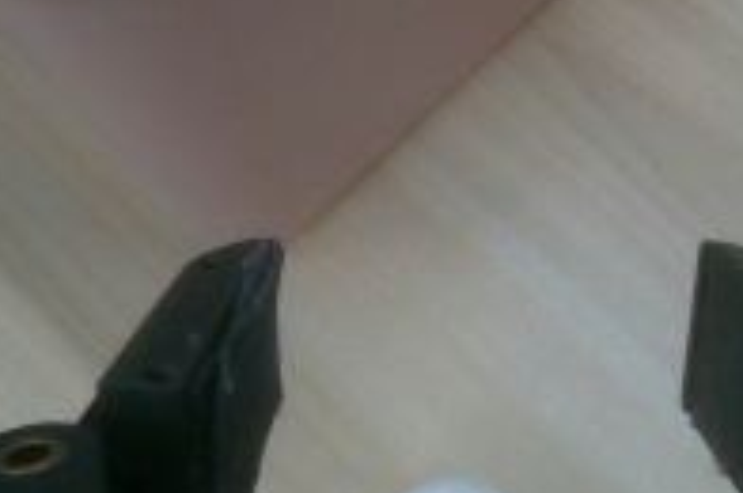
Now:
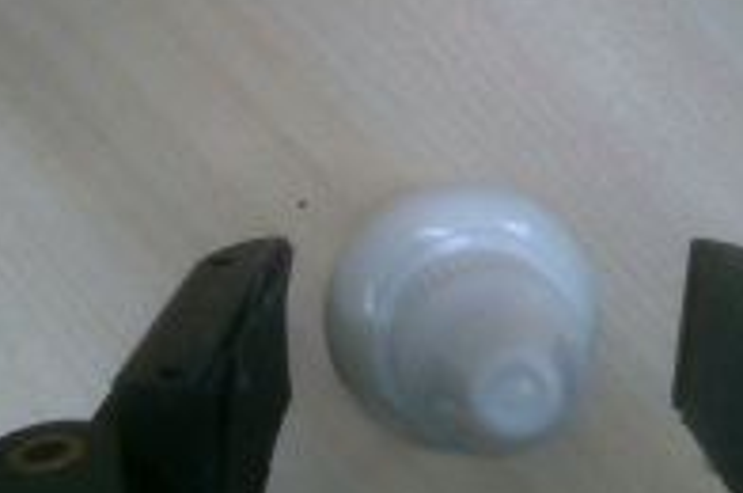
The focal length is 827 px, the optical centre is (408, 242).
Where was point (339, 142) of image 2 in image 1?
[377, 459]
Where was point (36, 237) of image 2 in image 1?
out of view
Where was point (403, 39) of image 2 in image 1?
[416, 388]
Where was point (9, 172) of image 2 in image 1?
hidden
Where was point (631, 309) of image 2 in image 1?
out of view
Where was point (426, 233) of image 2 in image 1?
out of view
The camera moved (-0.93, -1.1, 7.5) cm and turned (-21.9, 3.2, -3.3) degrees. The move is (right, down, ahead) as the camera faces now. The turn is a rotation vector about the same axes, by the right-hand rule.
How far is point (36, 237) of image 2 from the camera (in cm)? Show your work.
In image 1: out of view, so can't triangulate
Depth ≈ 14.3 cm
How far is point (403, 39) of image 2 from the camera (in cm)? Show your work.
In image 1: (416, 388)
Lens distortion: small
With the camera's turn undone = (416, 388) rotated by (21.9, -3.2, 3.3) degrees = (370, 67)
Parallax in x = 370 − 403 = -33 px
Pixels from centre = 370 − 408 = -38 px
Depth = (focal length × move right − pixels from centre × move ahead) / parallax = (827 × (-0.93) − (-38) × 7.5) / (-33) = (-769.11 − (-285)) / (-33) = -484.11 / (-33) = 14.7 cm
